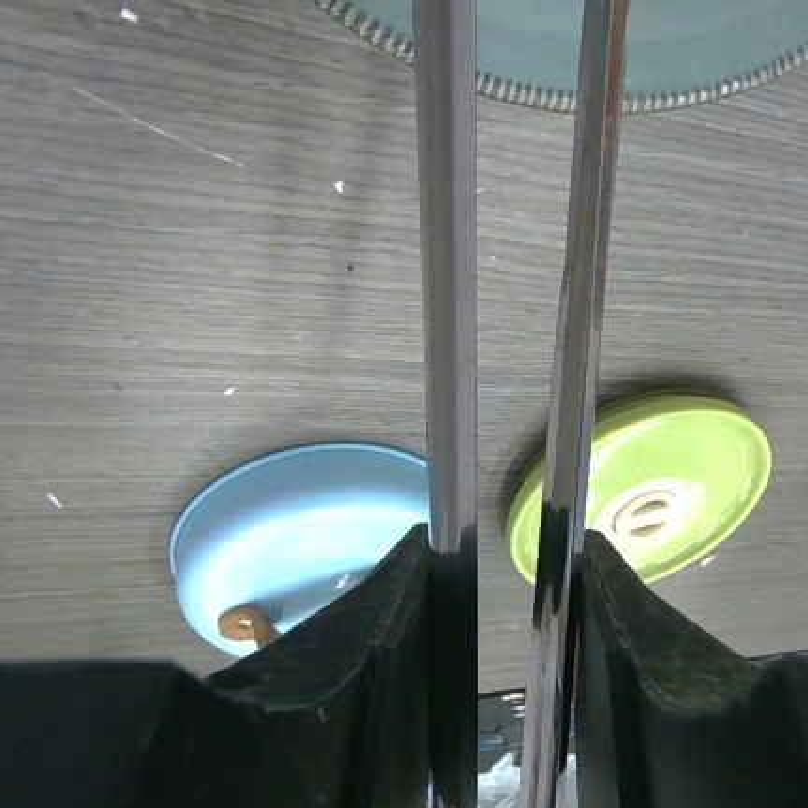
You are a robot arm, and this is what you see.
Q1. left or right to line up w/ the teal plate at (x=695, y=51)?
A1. Right.

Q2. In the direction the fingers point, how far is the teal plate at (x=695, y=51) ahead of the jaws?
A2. 9.6 cm.

